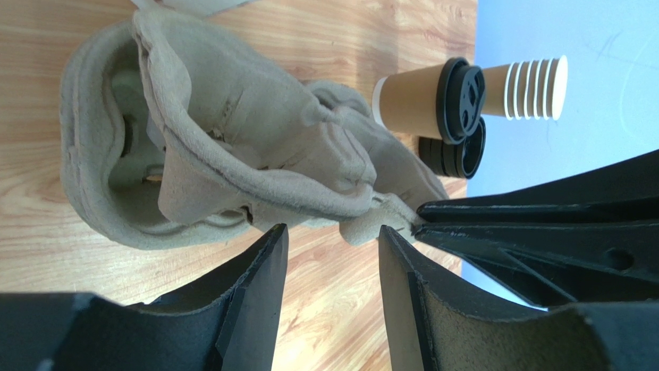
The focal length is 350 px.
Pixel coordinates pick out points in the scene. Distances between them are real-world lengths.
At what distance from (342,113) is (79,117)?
0.138 metres

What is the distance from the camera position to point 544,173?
0.660m

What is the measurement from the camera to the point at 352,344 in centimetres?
43.3

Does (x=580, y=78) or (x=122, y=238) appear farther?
(x=580, y=78)

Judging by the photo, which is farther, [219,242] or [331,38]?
[331,38]

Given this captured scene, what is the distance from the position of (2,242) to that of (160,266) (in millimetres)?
81

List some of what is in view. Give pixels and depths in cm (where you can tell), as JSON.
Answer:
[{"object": "takeout coffee", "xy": [421, 100], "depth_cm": 35.1}, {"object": "moulded-pulp cup carrier", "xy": [229, 148]}]

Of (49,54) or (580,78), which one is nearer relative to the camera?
(49,54)

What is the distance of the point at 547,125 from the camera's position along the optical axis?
64.4 centimetres

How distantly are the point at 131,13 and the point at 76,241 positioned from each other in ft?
0.434

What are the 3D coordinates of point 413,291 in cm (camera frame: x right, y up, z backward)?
(2.0, -2.5, -8.2)

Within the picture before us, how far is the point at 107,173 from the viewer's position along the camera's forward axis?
14.6 centimetres

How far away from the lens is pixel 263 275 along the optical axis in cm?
9.5

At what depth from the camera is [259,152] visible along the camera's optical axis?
0.625ft

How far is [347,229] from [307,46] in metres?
0.202

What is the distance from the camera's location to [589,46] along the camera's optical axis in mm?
585

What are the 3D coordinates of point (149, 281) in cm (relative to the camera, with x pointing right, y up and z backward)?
(-11.8, -6.2, -22.5)

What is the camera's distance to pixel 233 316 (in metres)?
0.068
